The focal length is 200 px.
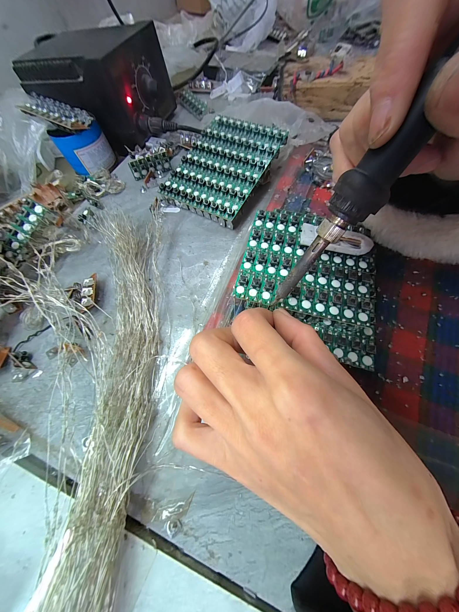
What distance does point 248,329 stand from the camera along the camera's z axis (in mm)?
96

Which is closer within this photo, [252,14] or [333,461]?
[333,461]

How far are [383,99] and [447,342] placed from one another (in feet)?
0.569

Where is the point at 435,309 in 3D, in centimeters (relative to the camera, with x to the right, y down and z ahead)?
(17.1, 0.3, 16.9)

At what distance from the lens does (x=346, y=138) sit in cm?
10.4

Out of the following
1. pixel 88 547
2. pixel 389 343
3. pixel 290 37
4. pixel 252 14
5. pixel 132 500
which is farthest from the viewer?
pixel 290 37

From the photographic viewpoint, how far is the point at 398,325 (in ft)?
0.539

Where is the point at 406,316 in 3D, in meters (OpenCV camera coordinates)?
(0.146, 0.009, 0.168)

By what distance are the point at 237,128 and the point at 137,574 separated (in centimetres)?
37.7

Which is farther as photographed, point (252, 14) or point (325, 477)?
point (252, 14)

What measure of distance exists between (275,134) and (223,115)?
0.241 feet

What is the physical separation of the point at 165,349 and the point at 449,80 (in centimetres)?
18.8

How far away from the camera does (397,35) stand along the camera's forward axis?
0.218 ft

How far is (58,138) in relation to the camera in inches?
8.89

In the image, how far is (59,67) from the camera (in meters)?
0.217

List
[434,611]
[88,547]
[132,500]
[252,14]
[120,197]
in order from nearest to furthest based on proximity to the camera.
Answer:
[434,611]
[88,547]
[132,500]
[120,197]
[252,14]

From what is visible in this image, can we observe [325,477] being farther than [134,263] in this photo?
No

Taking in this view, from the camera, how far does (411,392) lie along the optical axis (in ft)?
0.475

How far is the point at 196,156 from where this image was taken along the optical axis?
23.2cm

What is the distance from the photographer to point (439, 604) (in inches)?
2.40

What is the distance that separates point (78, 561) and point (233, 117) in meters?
0.380

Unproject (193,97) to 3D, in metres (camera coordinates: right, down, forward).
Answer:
(-0.055, -0.312, 0.305)

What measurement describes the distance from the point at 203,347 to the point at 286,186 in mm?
216
